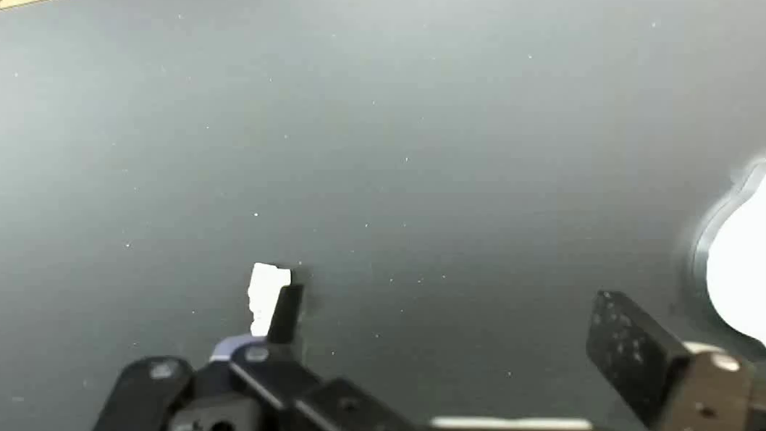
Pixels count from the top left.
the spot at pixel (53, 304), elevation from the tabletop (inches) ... 0
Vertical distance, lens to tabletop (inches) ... 19
